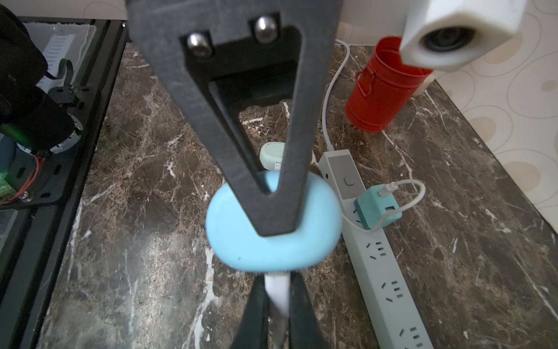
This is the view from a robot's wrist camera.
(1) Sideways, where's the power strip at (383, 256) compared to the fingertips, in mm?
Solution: right: 127 mm
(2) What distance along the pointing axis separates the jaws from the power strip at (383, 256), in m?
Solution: approximately 0.109 m
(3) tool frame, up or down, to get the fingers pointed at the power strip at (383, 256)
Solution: down
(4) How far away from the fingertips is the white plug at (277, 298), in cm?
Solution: approximately 1.5 cm
